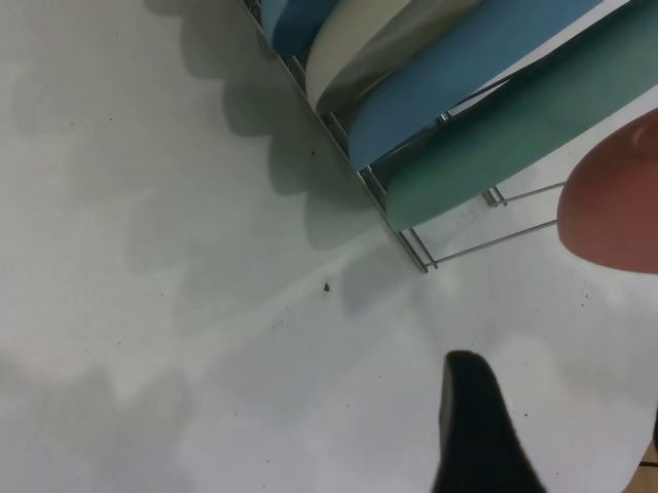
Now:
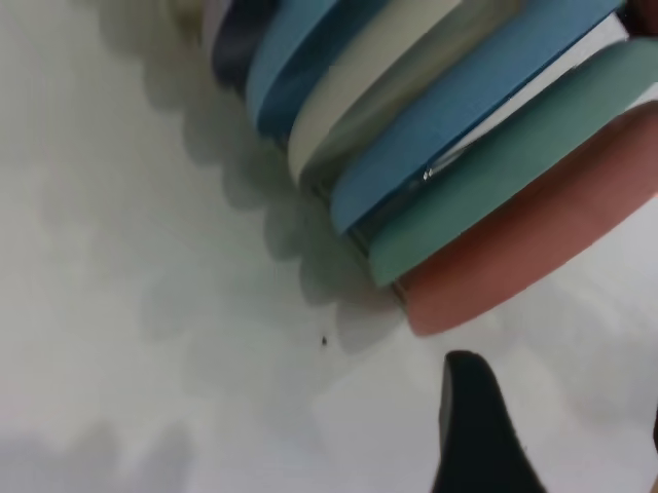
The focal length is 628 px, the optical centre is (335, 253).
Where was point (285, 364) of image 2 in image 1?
[283, 310]
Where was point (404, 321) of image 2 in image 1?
[411, 272]
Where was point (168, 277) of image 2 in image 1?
[157, 205]
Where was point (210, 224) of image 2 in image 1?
[207, 148]
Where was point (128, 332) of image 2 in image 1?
[110, 263]
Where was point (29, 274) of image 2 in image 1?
out of view
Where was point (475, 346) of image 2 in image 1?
[482, 303]
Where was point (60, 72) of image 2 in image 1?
out of view
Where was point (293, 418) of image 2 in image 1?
[290, 369]
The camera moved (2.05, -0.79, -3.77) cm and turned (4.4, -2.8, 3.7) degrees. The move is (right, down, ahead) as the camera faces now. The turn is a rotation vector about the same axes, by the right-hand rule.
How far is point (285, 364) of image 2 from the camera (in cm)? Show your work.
Match in image 1: (283, 310)
Lens distortion: small
Corrected for the turn = (283, 310) rotated by (-4.4, 2.8, -3.7) degrees = (319, 361)
Parallax in x = 319 - 285 = 34 px
Pixels from centre = 319 - 335 = -16 px
Depth = (focal length * move right - pixels from centre * move ahead) / parallax = (628 * 2.05 - (-16) * (-3.77)) / 34 = (1287.4 - 60.32) / 34 = 1227.08 / 34 = 36.1 cm
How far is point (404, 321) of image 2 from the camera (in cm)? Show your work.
Match in image 1: (411, 272)
Lens distortion: small
Corrected for the turn = (411, 272) rotated by (-4.4, 2.8, -3.7) degrees = (445, 315)
Parallax in x = 445 - 404 = 41 px
Pixels from centre = 445 - 335 = 110 px
Depth = (focal length * move right - pixels from centre * move ahead) / parallax = (628 * 2.05 - 110 * (-3.77)) / 41 = (1287.4 - (-414.7)) / 41 = 1702.1 / 41 = 41.5 cm
